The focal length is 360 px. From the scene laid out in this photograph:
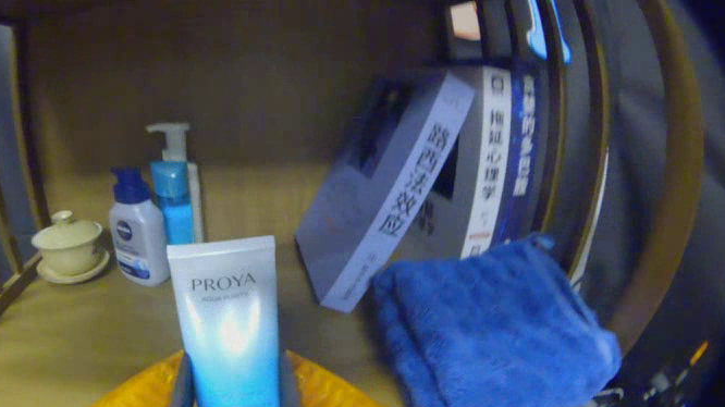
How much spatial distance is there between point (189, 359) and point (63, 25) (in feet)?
1.430

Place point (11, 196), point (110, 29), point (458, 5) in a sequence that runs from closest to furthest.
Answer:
point (11, 196) → point (110, 29) → point (458, 5)

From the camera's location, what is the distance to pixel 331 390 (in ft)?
0.341

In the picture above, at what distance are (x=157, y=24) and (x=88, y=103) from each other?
0.134 meters

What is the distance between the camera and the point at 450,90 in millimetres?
277

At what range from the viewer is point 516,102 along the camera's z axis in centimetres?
28.6

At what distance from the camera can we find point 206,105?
0.358m

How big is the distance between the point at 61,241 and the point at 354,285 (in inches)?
11.66

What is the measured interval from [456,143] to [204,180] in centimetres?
28.2

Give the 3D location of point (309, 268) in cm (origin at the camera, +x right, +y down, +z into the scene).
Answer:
(-5.3, 7.7, 36.4)

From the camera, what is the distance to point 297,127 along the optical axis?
406mm

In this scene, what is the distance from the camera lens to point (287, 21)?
0.358 m

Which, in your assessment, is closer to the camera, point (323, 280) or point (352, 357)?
point (352, 357)

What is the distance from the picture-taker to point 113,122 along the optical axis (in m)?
0.322

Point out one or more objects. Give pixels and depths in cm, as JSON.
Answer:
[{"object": "folded blue towel", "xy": [492, 340], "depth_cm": 20.9}, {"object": "white-to-blue tube", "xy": [231, 350], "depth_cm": 11.1}, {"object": "wooden countertop", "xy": [57, 340], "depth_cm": 19.6}, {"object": "saucer", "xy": [78, 278], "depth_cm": 27.5}]

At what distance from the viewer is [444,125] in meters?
0.284

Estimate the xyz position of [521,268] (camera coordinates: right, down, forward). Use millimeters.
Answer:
(143, 58, 284)

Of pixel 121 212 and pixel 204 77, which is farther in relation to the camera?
pixel 204 77
